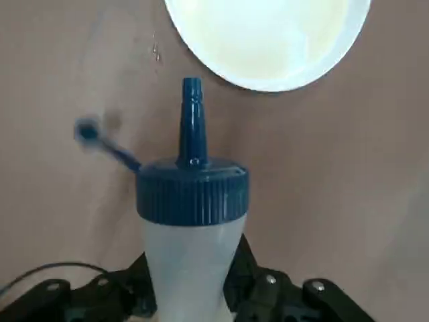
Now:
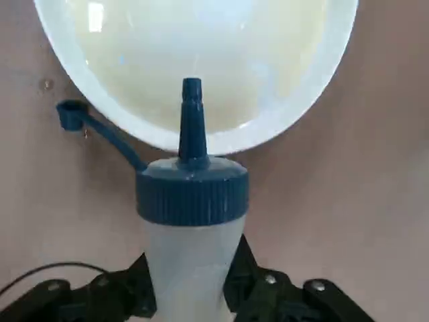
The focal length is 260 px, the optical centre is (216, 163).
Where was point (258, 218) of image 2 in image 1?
[279, 172]
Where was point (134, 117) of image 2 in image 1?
[200, 48]
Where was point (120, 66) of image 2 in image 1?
[196, 12]
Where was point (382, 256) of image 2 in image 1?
[389, 249]
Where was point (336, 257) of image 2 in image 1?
[345, 237]
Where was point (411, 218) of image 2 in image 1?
[417, 212]
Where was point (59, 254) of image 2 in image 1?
[110, 163]
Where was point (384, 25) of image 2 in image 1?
[392, 24]
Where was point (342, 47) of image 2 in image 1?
[359, 25]
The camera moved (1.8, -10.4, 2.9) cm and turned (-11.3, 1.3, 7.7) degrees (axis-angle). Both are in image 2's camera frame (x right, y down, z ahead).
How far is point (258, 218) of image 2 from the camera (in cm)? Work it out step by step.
Match in image 1: (279, 172)
Lens distortion: small
Without the rotation = (279, 172) rotated by (11.3, -1.3, -7.7) degrees = (271, 112)
Shift in y = 112 - 218 = -106 px
Pixels from centre = 112 - 163 = -51 px
Depth = (focal length * move down - pixels from centre * move ahead) / shift = (260 * (-10.4) - (-51) * 2.9) / (-106) = (-2704 - (-147.9)) / (-106) = -2556.1 / (-106) = 24.1 cm
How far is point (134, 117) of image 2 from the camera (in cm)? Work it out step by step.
Match in image 1: (200, 48)
Lens distortion: small
Without the rotation = (200, 48) rotated by (11.3, -1.3, -7.7) degrees = (171, -16)
Shift in y = -16 - 117 = -133 px
Pixels from centre = -16 - 163 = -179 px
Depth = (focal length * move down - pixels from centre * move ahead) / shift = (260 * (-10.4) - (-179) * 2.9) / (-133) = (-2704 - (-519.1)) / (-133) = -2184.9 / (-133) = 16.4 cm
